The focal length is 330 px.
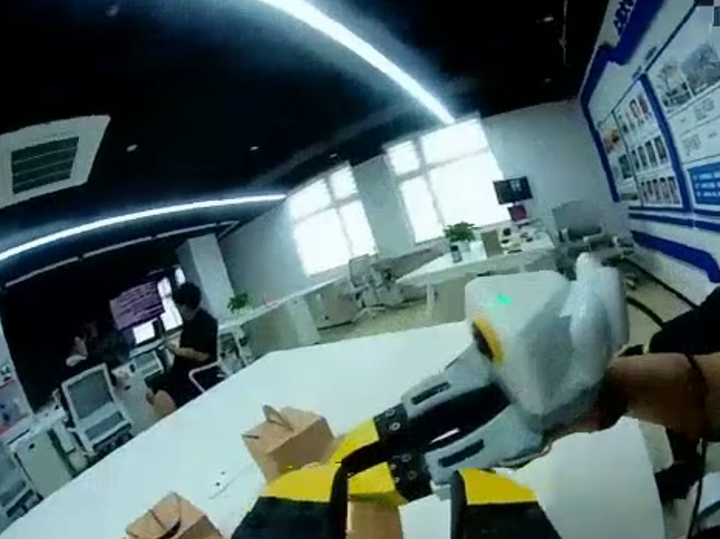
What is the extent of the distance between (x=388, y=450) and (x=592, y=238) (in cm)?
377.9

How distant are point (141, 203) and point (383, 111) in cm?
316.8

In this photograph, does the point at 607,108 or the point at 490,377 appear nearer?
the point at 490,377

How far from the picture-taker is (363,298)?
16.024 feet

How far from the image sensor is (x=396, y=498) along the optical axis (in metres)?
0.15

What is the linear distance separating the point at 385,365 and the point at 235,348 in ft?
11.54

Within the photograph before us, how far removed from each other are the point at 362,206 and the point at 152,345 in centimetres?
357.2

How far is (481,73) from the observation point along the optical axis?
9.965 ft

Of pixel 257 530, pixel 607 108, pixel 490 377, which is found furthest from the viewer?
pixel 607 108

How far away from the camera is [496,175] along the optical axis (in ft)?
13.45

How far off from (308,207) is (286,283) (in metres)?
1.42

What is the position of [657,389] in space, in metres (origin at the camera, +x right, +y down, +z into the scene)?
(0.196, 0.071, 0.137)

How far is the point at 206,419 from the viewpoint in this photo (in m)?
0.74

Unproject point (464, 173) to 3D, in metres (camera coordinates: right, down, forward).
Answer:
(1.425, -1.386, 4.310)

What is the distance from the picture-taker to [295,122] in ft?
11.02

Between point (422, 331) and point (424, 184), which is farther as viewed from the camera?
point (424, 184)

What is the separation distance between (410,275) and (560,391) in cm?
235.4

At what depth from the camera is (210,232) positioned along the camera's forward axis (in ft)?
19.18

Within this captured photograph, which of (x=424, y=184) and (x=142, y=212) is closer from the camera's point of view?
(x=142, y=212)

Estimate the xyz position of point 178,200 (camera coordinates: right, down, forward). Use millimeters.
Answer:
(-2408, -1000, 3806)

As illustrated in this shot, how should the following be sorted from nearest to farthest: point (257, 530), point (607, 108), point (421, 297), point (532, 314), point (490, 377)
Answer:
point (257, 530) < point (532, 314) < point (490, 377) < point (607, 108) < point (421, 297)

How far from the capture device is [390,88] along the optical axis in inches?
125.17

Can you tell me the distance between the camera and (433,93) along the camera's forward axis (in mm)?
3321
